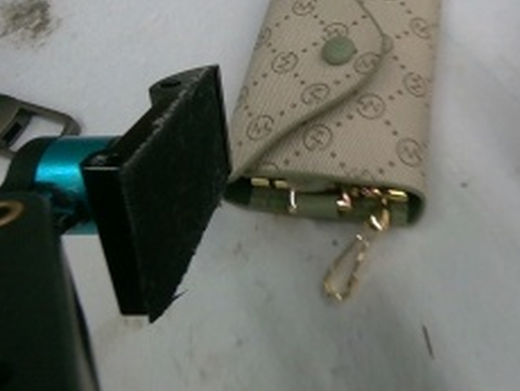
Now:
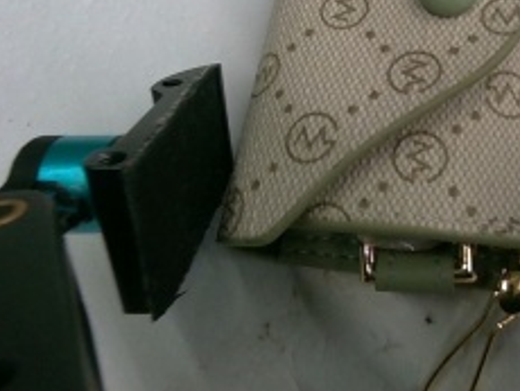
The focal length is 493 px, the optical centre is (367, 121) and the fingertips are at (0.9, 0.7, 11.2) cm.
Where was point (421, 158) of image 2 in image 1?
[317, 138]
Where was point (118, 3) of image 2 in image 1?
[161, 62]
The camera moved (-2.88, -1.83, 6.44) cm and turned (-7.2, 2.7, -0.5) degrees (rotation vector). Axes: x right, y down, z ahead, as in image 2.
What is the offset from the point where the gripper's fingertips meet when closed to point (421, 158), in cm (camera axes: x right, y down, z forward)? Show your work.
In image 1: (317, 138)
Lens distortion: small
Without the rotation = (317, 138) rotated by (7.2, -2.7, 0.5) degrees = (293, 75)
Shift in x = 293 - 421 = -128 px
Pixels from centre = 293 - 367 = -74 px
Depth = (focal length · move right - pixels from centre · move ahead) / shift = (493 · (-2.88) - (-74) · 6.44) / (-128) = (-1419.84 - (-476.56)) / (-128) = -943.28 / (-128) = 7.4 cm
Right of the camera = (x - centre x) · depth / focal length = (421 - 367) · 7.4 / 493 = 0.8 cm
Down from the camera = (y - centre y) · depth / focal length = (158 - 121) · 7.4 / 493 = 0.6 cm
From the fingertips = (right, down, depth) - fingertips = (0.8, 0.6, 7.4) - (0.9, 0.7, 11.2) = (-0.1, -0.1, -3.8) cm
Between the fingers? maybe
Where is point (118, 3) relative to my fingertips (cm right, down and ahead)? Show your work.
In image 1: (161, 62)
Lens distortion: small, but the shift is too small to rely on once the turn is undone
Estimated depth ≈ 11.9 cm
Right of the camera = (x - centre x) · depth / focal length = (118 - 367) · 11.9 / 493 = -6.0 cm
Down from the camera = (y - centre y) · depth / focal length = (3 - 121) · 11.9 / 493 = -2.8 cm
From the fingertips = (right, down, depth) - fingertips = (-6.0, -2.8, 11.9) - (0.9, 0.7, 11.2) = (-6.9, -3.5, 0.7) cm
Between the fingers? no
